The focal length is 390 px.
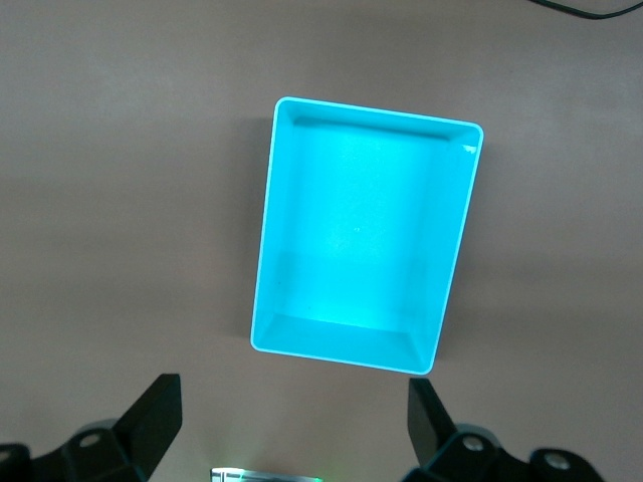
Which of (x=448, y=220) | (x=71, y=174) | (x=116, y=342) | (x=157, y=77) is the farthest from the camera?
(x=116, y=342)

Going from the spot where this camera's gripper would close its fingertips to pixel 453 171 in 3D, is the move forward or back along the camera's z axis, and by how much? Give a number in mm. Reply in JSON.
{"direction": "forward", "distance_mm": 342}

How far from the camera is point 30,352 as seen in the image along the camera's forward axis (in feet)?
2.113

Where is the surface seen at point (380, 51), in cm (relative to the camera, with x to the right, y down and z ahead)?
(7.5, -25.6, 51.8)

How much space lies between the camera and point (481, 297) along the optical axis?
588 mm

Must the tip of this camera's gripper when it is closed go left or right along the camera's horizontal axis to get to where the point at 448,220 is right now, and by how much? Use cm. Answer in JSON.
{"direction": "right", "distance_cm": 17.3}

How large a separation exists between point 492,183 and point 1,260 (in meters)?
0.760

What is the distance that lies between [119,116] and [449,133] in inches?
18.05

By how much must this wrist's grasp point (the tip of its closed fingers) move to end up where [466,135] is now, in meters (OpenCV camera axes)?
(0.185, -0.191, 0.309)

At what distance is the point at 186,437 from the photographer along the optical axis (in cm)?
66.8

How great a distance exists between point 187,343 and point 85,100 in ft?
1.290

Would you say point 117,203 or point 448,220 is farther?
point 117,203

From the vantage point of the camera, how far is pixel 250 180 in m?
0.564

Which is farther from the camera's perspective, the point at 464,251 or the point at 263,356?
the point at 263,356

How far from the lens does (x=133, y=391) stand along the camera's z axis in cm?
65.2

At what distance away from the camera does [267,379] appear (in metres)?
0.636

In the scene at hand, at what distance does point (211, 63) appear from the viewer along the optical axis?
1.741ft

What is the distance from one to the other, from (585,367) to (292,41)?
0.655 metres

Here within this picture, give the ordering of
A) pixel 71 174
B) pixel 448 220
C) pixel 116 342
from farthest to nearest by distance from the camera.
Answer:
pixel 116 342 > pixel 71 174 > pixel 448 220

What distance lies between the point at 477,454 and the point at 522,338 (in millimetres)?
577

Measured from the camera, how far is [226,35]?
1.712 ft

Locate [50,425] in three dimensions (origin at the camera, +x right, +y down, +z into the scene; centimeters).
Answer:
(-47.9, 32.0, 67.5)

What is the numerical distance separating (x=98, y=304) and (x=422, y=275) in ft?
1.674

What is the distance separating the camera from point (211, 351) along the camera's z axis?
0.629 metres

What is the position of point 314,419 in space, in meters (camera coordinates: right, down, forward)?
(-0.015, 0.296, 0.648)

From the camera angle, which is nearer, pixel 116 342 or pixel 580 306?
pixel 580 306

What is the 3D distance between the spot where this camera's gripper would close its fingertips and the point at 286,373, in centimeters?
49.5
